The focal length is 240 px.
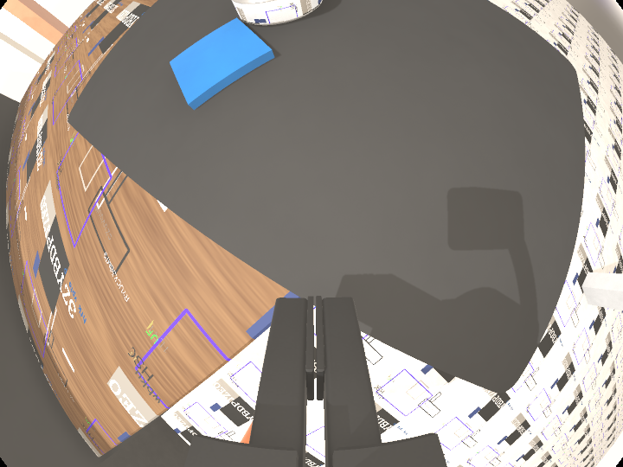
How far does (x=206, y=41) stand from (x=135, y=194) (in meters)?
0.152

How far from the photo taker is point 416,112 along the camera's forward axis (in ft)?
0.446

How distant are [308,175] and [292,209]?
0.023 meters

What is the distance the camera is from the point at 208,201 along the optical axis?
0.485 ft

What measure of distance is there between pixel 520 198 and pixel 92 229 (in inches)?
14.44

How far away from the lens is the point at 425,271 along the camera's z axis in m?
0.128

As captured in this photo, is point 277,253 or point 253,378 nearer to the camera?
point 277,253

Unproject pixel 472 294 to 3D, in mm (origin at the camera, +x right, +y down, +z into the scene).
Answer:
(102, 38, 123)

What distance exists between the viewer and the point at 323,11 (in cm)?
15.2

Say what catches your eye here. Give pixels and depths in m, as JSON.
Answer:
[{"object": "tile", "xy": [218, 61], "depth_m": 0.148}]

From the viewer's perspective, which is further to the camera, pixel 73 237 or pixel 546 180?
pixel 73 237

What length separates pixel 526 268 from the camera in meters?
0.118

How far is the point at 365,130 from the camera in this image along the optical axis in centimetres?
13.9

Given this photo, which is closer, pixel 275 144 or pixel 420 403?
pixel 275 144

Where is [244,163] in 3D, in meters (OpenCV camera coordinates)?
(-0.044, -0.045, 0.147)

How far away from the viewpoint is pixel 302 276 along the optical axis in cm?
13.7

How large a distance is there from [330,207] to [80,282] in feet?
0.863

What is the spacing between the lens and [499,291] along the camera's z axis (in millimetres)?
120
